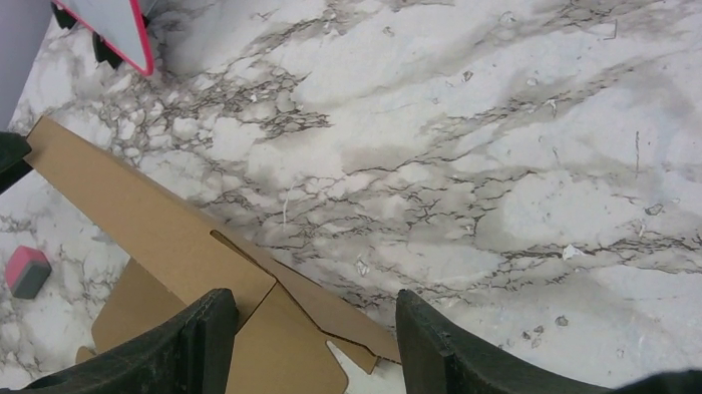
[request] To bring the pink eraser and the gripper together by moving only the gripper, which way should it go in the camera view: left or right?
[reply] left
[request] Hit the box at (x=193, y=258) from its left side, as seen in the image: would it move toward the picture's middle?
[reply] yes
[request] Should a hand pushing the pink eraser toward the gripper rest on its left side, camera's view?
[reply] yes
